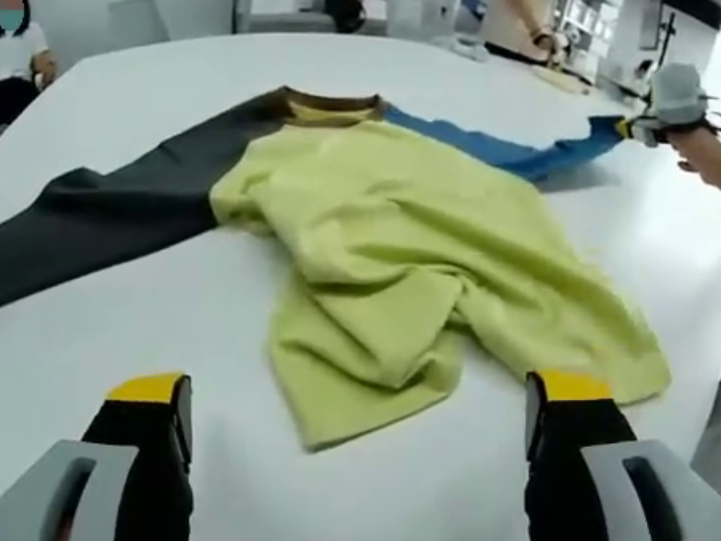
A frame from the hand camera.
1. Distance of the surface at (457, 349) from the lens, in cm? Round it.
18 cm
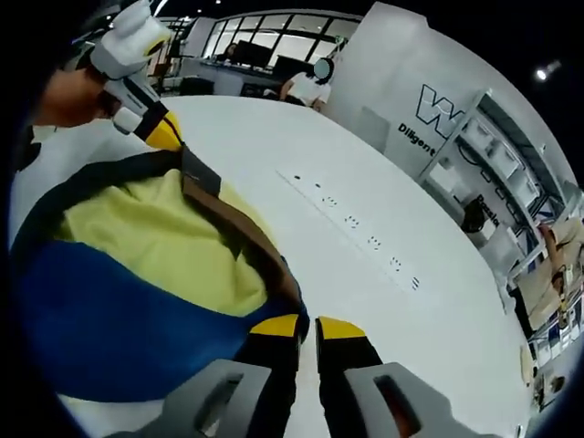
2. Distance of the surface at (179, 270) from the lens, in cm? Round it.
12 cm
